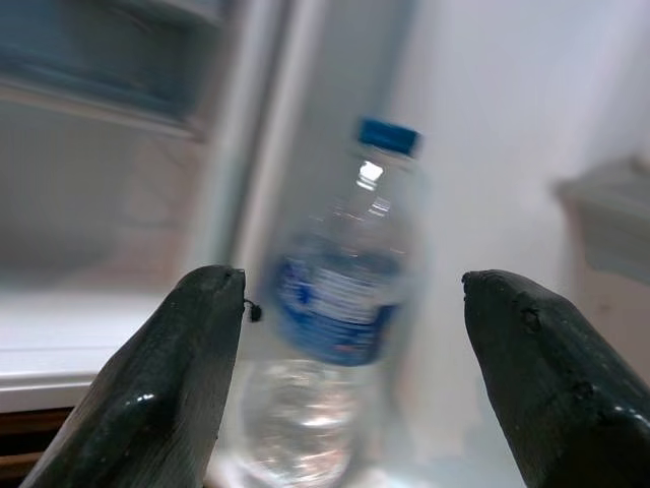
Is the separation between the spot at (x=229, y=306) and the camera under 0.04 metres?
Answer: no
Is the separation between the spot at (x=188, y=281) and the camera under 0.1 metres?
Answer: yes
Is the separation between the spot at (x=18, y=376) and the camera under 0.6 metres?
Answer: yes
